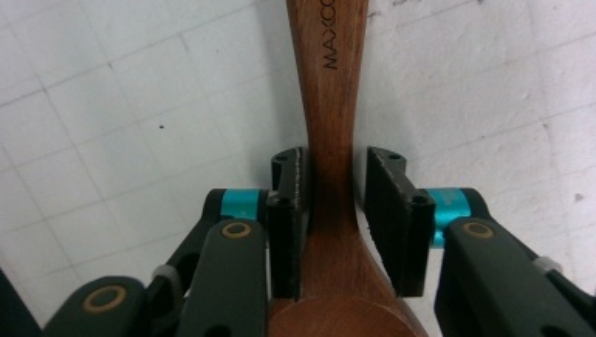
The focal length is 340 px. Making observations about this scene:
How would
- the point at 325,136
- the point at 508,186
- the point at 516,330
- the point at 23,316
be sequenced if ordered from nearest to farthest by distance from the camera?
1. the point at 516,330
2. the point at 325,136
3. the point at 508,186
4. the point at 23,316

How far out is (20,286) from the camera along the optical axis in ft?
0.417

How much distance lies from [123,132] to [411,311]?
10.5cm

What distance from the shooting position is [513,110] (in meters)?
0.099

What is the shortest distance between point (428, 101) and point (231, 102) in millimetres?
59

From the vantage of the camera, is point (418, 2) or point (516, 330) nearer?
point (516, 330)

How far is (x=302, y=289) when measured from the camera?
92 millimetres

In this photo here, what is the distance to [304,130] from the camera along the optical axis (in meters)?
0.104

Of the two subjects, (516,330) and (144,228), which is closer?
(516,330)

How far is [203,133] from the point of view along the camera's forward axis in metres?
0.106

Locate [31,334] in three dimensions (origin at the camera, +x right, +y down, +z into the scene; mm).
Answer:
(-105, 66, 133)

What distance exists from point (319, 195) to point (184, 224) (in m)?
0.053

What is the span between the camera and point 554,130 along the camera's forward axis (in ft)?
0.329

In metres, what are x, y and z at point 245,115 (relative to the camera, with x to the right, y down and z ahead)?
(-0.016, -0.017, 0.104)

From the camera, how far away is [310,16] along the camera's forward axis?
7.5cm

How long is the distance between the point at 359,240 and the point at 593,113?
8.0cm

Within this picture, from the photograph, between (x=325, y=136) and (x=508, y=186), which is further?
(x=508, y=186)

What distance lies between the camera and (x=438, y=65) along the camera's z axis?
0.097 meters

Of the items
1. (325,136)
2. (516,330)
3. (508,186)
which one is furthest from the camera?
(508,186)

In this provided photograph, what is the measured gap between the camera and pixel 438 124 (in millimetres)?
102

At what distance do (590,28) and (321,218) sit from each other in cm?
9.2

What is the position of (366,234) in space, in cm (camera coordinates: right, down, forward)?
(2.0, 2.0, 10.0)

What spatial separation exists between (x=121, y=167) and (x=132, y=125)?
0.049 ft
